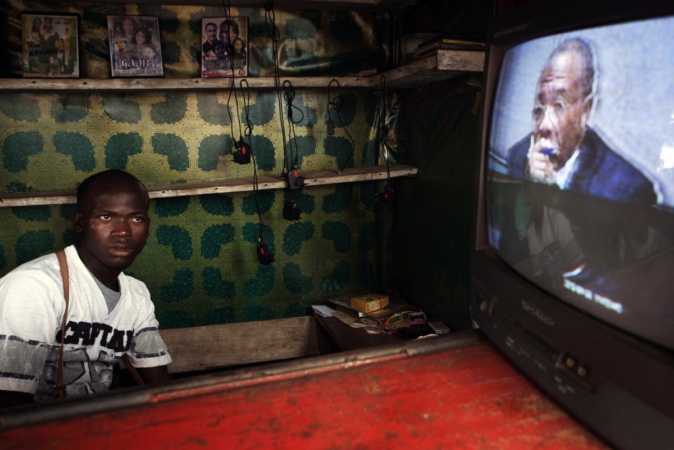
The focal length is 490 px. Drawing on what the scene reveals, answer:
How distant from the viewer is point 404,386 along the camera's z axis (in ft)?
3.05

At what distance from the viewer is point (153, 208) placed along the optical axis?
3.29 meters

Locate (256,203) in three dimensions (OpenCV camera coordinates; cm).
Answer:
(-54, -14, 332)

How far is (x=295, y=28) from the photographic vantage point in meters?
3.27

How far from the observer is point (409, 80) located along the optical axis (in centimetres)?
280

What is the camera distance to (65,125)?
121 inches

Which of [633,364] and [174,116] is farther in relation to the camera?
[174,116]

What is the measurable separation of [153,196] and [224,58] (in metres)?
1.00

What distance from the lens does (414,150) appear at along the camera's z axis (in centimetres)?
329

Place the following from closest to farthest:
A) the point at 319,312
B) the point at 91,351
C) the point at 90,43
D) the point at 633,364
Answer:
the point at 633,364
the point at 91,351
the point at 90,43
the point at 319,312

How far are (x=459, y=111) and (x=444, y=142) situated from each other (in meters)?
0.24

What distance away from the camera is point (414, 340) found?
110cm

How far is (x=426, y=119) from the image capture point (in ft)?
10.1

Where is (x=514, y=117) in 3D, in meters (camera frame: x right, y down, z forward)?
(0.37, -0.22, 1.01)

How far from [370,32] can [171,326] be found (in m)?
2.48

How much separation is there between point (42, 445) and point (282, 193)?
2.77 m

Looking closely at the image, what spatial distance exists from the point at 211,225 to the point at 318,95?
1.17m

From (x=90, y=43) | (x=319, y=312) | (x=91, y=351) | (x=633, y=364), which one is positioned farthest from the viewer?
(x=319, y=312)

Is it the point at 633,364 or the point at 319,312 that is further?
the point at 319,312

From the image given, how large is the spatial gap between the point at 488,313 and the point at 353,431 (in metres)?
0.45

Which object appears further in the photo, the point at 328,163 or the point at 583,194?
the point at 328,163

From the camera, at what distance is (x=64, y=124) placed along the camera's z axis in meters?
3.07

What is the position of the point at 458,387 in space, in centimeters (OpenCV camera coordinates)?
(23, 31, 93)
